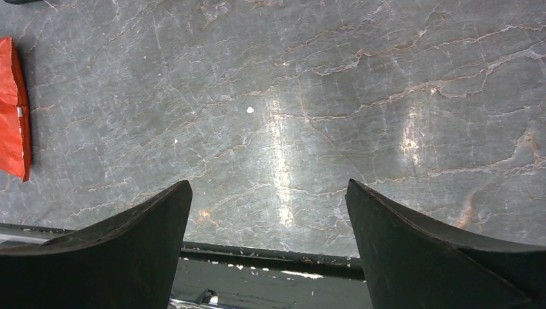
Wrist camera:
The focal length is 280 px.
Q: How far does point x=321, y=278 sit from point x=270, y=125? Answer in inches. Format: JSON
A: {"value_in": 6.5}
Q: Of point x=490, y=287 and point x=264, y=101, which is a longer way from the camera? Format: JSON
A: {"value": "point x=264, y=101"}
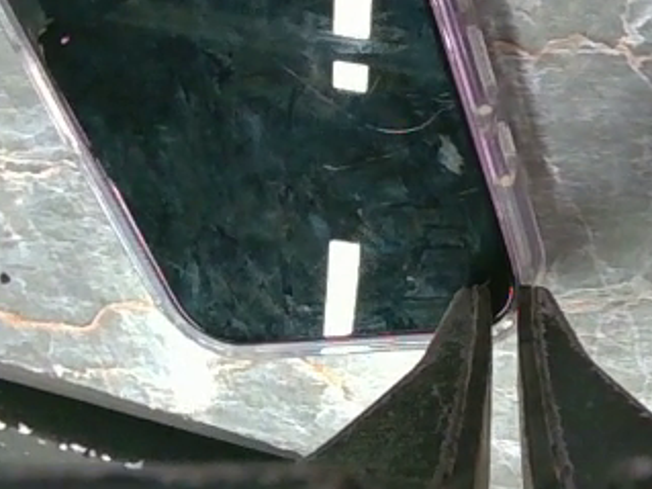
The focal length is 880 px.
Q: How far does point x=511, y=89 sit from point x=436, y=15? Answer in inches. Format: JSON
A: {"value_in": 0.7}
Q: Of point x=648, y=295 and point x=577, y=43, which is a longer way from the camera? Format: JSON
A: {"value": "point x=648, y=295"}
